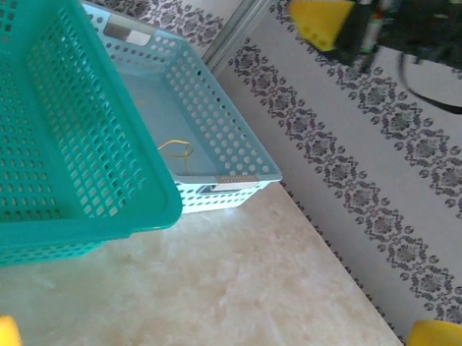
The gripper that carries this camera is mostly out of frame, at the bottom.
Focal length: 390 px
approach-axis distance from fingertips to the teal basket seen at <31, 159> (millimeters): 288
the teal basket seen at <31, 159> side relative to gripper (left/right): left
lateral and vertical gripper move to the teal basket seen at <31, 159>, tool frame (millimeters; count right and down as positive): -179, 62
